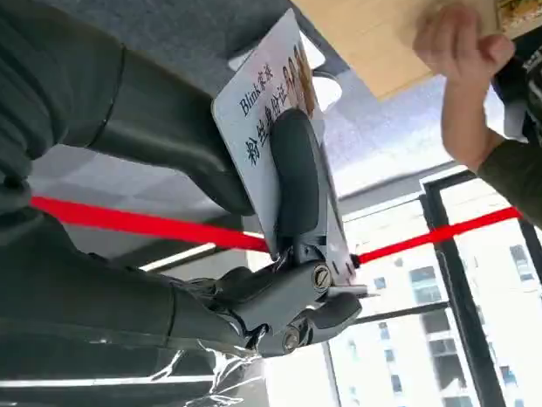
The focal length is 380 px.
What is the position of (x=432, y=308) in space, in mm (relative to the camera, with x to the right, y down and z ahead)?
(1326, 864, 3007)

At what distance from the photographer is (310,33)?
1.52 m

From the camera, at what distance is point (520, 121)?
924 millimetres

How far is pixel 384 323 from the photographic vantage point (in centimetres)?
320.4

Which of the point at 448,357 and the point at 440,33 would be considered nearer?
the point at 440,33

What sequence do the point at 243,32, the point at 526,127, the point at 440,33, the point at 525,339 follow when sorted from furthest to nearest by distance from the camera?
the point at 525,339 > the point at 243,32 > the point at 526,127 > the point at 440,33

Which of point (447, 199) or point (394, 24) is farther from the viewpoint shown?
point (447, 199)

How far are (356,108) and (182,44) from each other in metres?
1.05

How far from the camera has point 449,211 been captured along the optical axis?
321.8 centimetres

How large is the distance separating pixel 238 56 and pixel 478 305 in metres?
2.54

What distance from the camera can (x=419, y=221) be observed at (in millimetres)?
3387

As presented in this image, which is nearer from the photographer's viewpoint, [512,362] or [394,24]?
[394,24]

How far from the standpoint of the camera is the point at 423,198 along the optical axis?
11.007 ft

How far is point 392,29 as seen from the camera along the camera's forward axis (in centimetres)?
46.5

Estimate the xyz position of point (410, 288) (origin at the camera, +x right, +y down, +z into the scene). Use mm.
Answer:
(1221, 743, 3218)

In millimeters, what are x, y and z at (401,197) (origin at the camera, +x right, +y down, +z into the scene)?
(1177, -51, 3345)

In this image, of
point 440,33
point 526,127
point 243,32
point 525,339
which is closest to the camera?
point 440,33

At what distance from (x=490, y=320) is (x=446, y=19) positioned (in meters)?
2.92

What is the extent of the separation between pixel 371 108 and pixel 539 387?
2242 millimetres

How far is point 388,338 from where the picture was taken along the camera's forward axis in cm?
315.1

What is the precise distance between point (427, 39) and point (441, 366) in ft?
10.00

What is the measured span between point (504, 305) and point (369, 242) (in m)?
1.28

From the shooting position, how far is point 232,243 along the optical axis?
3.488ft
